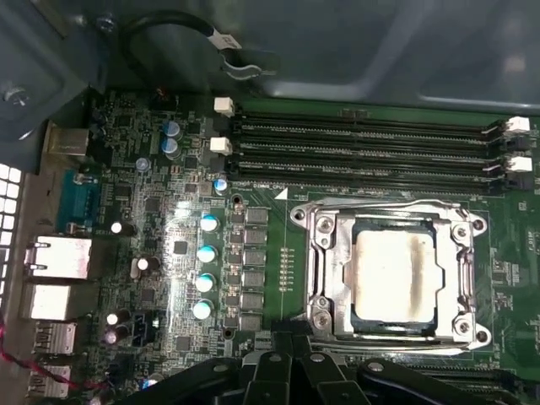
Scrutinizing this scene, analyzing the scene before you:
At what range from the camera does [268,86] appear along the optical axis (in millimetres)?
179

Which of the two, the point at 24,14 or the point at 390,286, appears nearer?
the point at 24,14

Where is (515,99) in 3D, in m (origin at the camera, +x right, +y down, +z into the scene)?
(0.131, -0.057, 0.175)

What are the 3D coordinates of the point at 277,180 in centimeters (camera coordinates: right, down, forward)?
(0.4, -1.3, 17.5)

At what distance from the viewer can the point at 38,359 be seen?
145 millimetres

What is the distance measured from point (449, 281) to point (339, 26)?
12.9 cm

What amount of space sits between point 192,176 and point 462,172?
0.143m

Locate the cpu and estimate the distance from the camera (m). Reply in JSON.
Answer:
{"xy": [392, 273], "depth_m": 0.163}

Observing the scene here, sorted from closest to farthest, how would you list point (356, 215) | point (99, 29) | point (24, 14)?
1. point (24, 14)
2. point (99, 29)
3. point (356, 215)

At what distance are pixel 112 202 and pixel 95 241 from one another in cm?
3.3

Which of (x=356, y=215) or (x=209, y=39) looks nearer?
(x=209, y=39)

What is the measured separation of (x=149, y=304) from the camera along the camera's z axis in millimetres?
165

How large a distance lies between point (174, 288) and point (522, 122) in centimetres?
19.3

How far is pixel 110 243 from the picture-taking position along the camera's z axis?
16.0cm

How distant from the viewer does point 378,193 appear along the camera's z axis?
0.575 feet

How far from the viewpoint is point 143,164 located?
0.173 meters

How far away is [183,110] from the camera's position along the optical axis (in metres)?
0.180

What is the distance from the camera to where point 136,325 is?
0.506 ft
